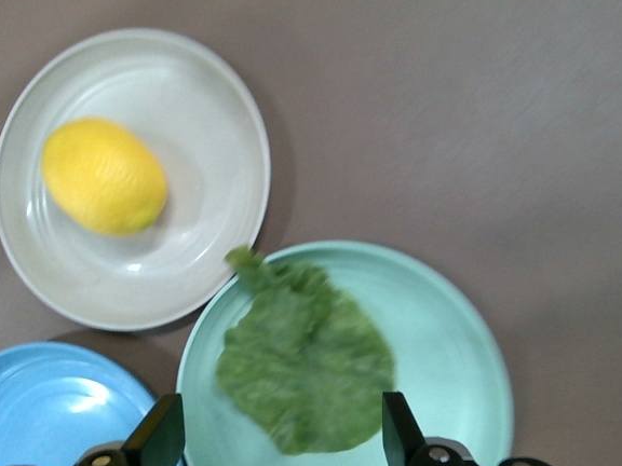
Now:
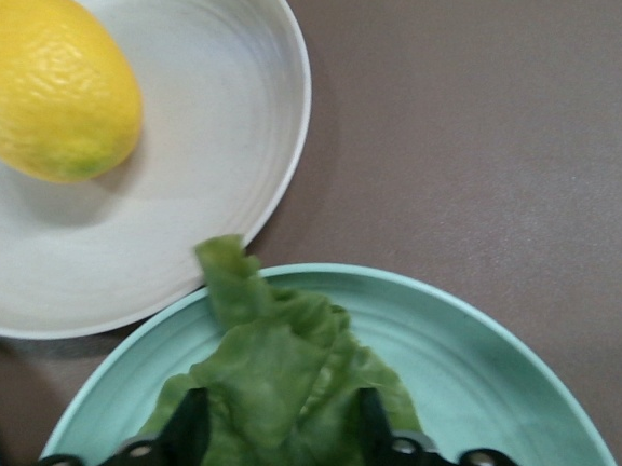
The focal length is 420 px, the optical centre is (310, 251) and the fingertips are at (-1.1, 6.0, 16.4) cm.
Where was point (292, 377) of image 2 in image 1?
[296, 314]
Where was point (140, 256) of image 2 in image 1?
[190, 262]
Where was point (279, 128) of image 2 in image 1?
[251, 157]
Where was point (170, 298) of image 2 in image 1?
[217, 285]
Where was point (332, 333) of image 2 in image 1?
[315, 286]
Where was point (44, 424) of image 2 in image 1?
[168, 371]
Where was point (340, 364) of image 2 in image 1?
[325, 301]
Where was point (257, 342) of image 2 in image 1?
[272, 300]
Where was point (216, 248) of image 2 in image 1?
[236, 255]
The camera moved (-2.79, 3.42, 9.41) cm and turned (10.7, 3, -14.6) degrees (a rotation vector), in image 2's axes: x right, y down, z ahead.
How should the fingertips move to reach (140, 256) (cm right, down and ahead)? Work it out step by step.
Same point in image 1: (190, 262)
Lens distortion: small
Corrected for the turn = (190, 262) rotated by (-10.7, -3, 14.6) degrees = (155, 307)
Shift in y = 307 − 256 = 51 px
Pixels from centre = 307 − 251 = 56 px
Depth = (focal length × move down − pixels from centre × move ahead) / shift = (420 × 3.42 − 56 × 9.41) / 51 = (1436.4 − 526.96) / 51 = 909.44 / 51 = 17.8 cm
Right of the camera = (x − centre x) × depth / focal length = (140 − 310) × 17.8 / 420 = -7.2 cm
Down from the camera = (y − centre y) × depth / focal length = (256 − 251) × 17.8 / 420 = 0.2 cm
Offset = (right, down, depth) − fingertips = (-7.2, 0.2, 17.8) − (-1.1, 6.0, 16.4) = (-6.1, -5.8, 1.4) cm
Would the fingertips close on that exact spot? no
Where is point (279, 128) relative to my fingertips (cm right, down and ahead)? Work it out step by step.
Same point in image 1: (251, 157)
Lens distortion: small
Corrected for the turn = (251, 157) rotated by (-10.7, -3, 14.6) degrees = (246, 221)
Shift in y = 221 − 128 = 93 px
Pixels from centre = 221 − 251 = -30 px
Depth = (focal length × move down − pixels from centre × move ahead) / shift = (420 × 3.42 − (-30) × 9.41) / 93 = (1436.4 − (-282.3)) / 93 = 1718.7 / 93 = 18.5 cm
Right of the camera = (x − centre x) × depth / focal length = (279 − 310) × 18.5 / 420 = -1.4 cm
Down from the camera = (y − centre y) × depth / focal length = (128 − 251) × 18.5 / 420 = -5.4 cm
Offset = (right, down, depth) − fingertips = (-1.4, -5.4, 18.5) − (-1.1, 6.0, 16.4) = (-0.3, -11.4, 2.1) cm
Would the fingertips close on that exact spot? no
